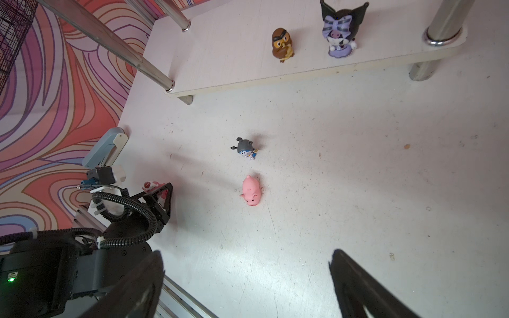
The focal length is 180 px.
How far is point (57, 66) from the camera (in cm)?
53.9
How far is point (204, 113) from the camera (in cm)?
45.1
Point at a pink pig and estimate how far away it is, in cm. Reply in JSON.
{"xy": [251, 192], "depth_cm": 31.3}
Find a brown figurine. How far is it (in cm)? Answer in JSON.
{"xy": [281, 40], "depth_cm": 26.4}
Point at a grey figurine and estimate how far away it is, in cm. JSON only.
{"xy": [244, 148], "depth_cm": 32.5}
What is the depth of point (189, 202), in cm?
40.4
